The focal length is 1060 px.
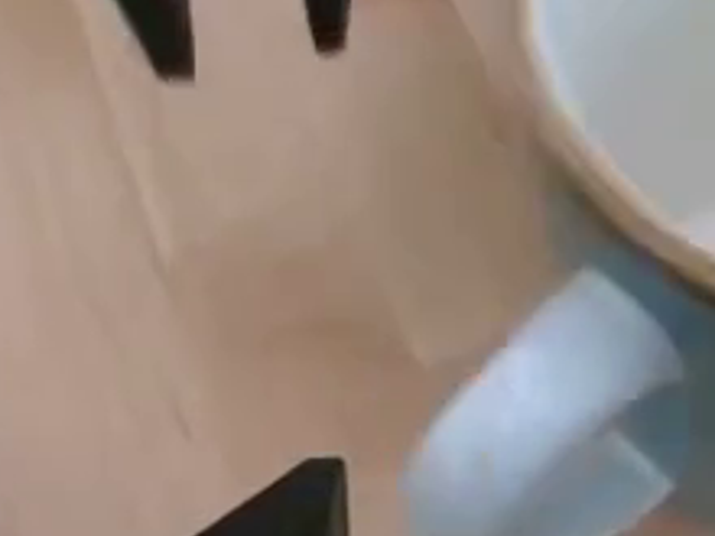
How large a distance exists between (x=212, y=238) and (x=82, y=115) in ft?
0.182

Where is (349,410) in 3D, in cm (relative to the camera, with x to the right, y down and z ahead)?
(-0.1, 3.1, 22.5)

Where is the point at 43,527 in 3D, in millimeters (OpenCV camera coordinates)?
(-65, 55, 227)

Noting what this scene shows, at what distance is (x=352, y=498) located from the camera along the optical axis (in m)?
0.216

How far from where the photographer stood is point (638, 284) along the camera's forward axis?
11.7 cm

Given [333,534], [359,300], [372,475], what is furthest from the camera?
[359,300]

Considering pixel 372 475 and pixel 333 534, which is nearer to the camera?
pixel 333 534

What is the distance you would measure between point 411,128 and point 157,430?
0.305ft

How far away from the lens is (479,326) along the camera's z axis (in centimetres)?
22.8

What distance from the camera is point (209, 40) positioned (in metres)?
0.284

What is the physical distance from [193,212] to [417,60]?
68mm

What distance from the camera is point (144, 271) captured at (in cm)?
25.3

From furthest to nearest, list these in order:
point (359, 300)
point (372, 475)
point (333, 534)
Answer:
point (359, 300) > point (372, 475) > point (333, 534)

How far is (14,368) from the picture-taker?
247mm

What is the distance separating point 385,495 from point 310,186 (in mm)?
79

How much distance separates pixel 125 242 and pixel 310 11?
11.0cm

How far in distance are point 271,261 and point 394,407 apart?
1.89 inches

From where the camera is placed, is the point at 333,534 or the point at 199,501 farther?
the point at 199,501

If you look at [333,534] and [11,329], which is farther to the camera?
[11,329]

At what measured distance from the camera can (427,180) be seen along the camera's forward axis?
0.818 feet

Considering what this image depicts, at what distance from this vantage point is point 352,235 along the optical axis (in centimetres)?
24.6

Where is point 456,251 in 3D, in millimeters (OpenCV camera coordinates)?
(23, -4, 238)

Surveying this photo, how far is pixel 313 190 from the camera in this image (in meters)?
0.254
